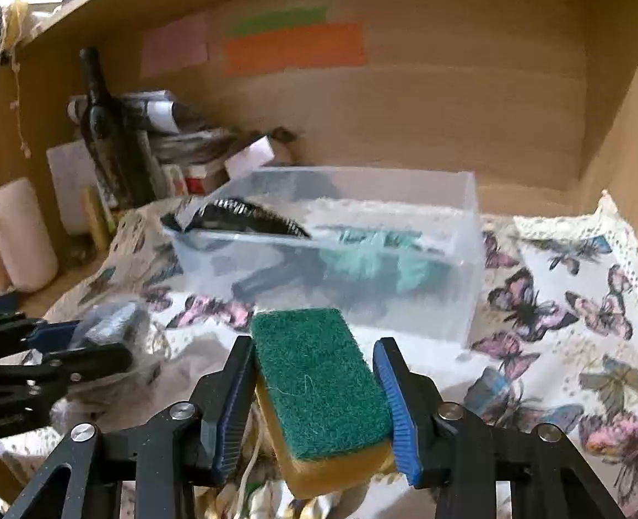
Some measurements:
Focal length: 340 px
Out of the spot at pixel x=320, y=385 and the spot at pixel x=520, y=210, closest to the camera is the spot at pixel x=320, y=385.
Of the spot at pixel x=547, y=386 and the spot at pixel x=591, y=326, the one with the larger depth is the spot at pixel x=591, y=326.
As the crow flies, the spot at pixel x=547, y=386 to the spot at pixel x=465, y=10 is 17 inches.
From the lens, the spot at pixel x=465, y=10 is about 12 inches away.
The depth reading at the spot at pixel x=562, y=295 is 9 inches.
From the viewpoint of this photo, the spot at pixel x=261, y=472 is 5 inches away.
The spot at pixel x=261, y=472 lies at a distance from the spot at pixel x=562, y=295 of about 10 inches.
